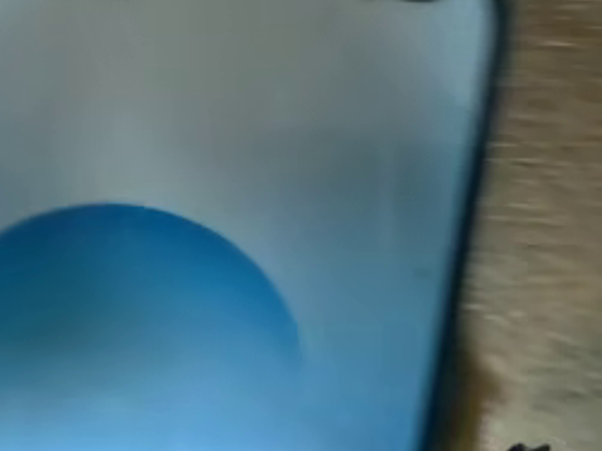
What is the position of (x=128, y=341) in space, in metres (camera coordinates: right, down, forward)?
(-0.020, 0.014, 0.090)

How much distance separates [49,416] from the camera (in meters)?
0.092

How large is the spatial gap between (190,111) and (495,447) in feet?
0.201

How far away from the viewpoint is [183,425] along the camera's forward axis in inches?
3.77

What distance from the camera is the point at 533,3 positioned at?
9.1cm

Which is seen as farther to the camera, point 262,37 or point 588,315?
point 588,315

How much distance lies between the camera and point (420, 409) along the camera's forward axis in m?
0.103

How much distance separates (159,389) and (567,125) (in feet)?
0.186

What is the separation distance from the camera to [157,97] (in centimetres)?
8.5

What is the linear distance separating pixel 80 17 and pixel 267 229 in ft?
0.104

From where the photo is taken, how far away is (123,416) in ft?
0.307

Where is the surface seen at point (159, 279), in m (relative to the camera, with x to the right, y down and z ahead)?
(-0.016, 0.006, 0.089)

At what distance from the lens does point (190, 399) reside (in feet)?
0.311

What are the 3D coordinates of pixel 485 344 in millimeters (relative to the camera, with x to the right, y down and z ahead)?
(22, 15, 105)

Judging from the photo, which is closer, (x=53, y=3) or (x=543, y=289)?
(x=53, y=3)

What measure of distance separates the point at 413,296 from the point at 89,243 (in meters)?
0.039

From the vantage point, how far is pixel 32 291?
86 mm

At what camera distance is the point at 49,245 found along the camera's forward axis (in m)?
0.085

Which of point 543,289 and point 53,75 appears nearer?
point 53,75
